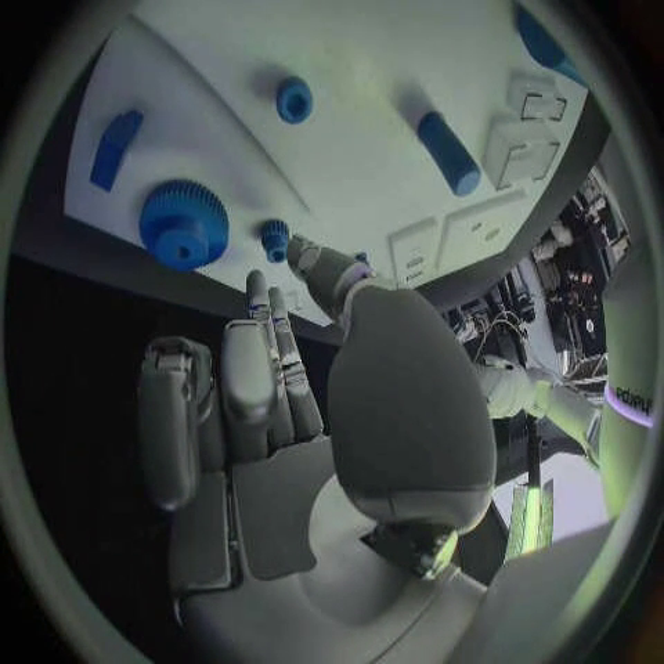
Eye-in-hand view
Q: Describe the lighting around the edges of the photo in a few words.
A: dark, with heavy vignetting
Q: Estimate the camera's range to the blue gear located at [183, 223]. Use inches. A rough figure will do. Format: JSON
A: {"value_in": 3}
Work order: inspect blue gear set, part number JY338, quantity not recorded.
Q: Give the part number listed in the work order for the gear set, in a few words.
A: JY338
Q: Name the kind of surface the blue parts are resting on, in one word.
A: table
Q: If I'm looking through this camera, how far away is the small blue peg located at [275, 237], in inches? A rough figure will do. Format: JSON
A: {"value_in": 5}
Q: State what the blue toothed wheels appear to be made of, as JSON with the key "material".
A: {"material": "plastic"}
